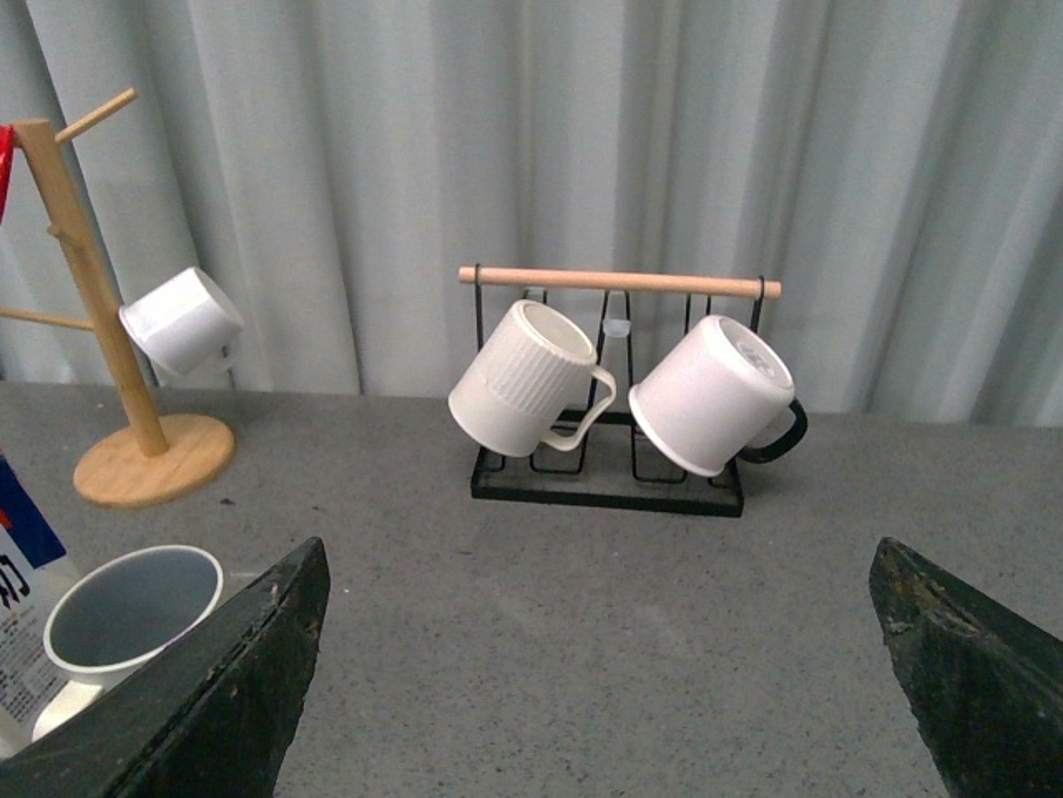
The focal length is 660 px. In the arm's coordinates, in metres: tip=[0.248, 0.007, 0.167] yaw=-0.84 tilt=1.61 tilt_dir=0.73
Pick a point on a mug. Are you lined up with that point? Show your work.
Mug: at (537, 358)
Where the gripper would land if lowered straight down: below the image
Gap right in the image ≈ -0.009 m
Gap up in the image ≈ 0.354 m
Image right, in the arm's axes = (cos(yaw), sin(yaw)) = (cos(-0.84), sin(-0.84)) = (0.667, -0.745)
Image up, in the arm's axes = (-sin(yaw), cos(yaw)) = (0.745, 0.667)
Move = gap right * image right + gap up * image up = -0.009 * (0.667, -0.745) + 0.354 * (0.745, 0.667) = (0.258, 0.243) m
Goal = tip + move = (0.248, 0.007) + (0.258, 0.243) = (0.506, 0.250) m
Length of the move = sqrt(0.258^2 + 0.243^2) = 0.354 m
Lined up (within 0.02 m)? 0.354 >= 0.02, so no
